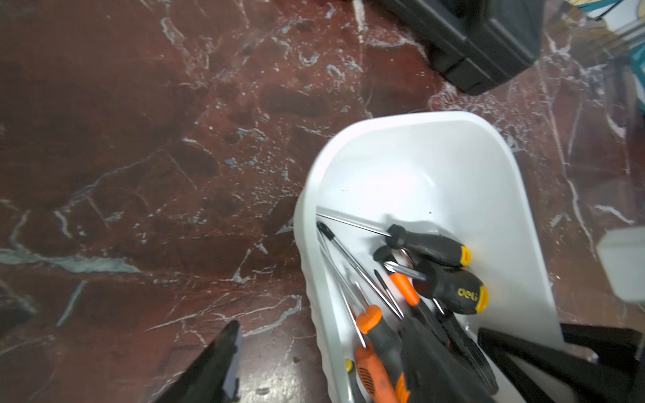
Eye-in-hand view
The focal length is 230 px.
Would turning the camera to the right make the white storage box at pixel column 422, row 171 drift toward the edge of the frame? No.
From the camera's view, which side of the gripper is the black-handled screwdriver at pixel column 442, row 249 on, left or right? Right.
